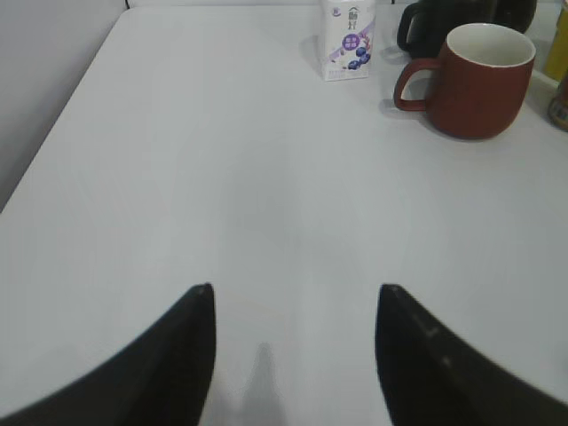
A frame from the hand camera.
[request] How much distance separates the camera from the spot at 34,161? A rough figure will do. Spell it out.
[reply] seventeen inches
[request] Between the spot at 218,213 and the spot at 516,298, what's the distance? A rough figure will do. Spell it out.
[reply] nine inches
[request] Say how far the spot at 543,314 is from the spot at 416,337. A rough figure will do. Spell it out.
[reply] eleven inches
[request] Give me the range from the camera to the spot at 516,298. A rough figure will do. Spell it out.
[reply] twelve inches
